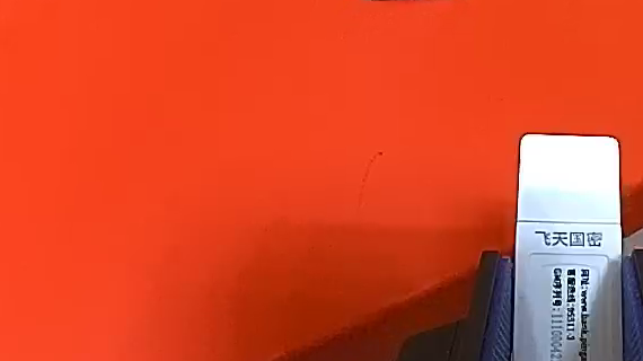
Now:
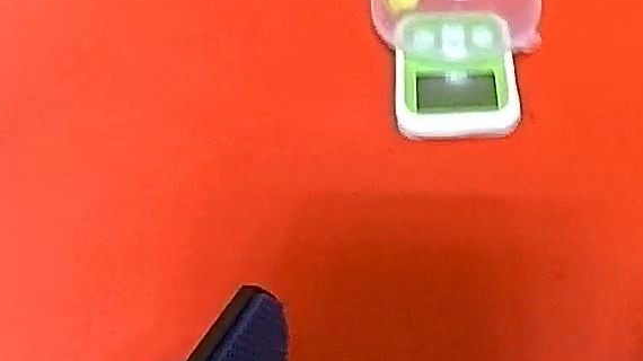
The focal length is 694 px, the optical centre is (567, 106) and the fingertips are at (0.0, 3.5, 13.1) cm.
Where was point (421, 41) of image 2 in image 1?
out of view
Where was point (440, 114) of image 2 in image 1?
out of view
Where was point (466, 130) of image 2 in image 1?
out of view
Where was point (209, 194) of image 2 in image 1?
[198, 55]
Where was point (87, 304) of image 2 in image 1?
[86, 154]
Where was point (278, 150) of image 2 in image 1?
[258, 16]
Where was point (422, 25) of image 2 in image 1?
out of view
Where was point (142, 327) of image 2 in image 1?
[137, 167]
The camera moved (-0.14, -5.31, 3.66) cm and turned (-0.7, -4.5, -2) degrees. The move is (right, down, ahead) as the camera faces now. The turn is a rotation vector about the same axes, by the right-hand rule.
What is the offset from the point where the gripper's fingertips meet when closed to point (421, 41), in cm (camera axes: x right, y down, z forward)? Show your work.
In image 1: out of view, so can't triangulate
Depth ≈ 22.6 cm
Right of the camera ≈ -4.9 cm
Down from the camera ≈ -2.2 cm
From the fingertips = (right, down, depth) − fingertips = (-4.9, -2.2, 22.6) − (0.0, 3.5, 13.1) = (-4.9, -5.7, 9.5) cm
Is that point where the fingertips would close? no
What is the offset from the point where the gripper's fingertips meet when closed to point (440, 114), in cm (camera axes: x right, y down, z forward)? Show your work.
In image 1: out of view, so can't triangulate
Depth ≈ 21.6 cm
Right of the camera = (x − centre x) × depth ÷ focal length = (440 − 567) × 21.6 ÷ 694 = -4.0 cm
Down from the camera = (y − centre y) × depth ÷ focal length = (114 − 106) × 21.6 ÷ 694 = 0.2 cm
From the fingertips = (right, down, depth) − fingertips = (-4.0, 0.2, 21.6) − (0.0, 3.5, 13.1) = (-4.0, -3.3, 8.5) cm
Is that point where the fingertips would close? no
